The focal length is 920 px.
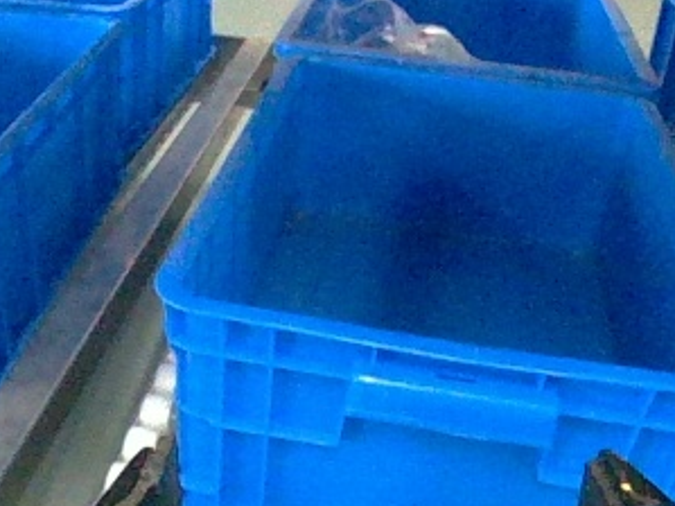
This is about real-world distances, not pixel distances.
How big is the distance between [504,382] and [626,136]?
0.406 m

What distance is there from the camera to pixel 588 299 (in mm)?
783

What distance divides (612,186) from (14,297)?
50.4 centimetres

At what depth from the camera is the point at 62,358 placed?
63.3 centimetres

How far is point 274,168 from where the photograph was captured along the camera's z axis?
29.21 inches

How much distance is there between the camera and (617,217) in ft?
2.574

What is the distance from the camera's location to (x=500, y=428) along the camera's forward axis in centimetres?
44.4

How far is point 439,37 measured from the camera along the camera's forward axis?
1148 millimetres

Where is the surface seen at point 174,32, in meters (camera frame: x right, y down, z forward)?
(-0.194, -0.262, 1.088)

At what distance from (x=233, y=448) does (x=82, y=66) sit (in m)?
0.384

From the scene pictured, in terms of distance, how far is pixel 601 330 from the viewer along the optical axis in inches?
29.37

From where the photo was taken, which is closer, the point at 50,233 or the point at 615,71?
the point at 50,233

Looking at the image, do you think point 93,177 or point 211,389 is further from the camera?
point 93,177

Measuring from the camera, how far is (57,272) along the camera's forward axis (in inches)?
28.83

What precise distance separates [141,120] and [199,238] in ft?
1.725

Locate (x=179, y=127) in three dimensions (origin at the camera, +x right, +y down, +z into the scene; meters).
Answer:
(-0.181, -0.143, 1.043)

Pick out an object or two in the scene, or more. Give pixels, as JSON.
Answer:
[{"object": "empty blue bin", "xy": [463, 288]}]

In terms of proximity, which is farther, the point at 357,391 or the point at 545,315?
the point at 545,315
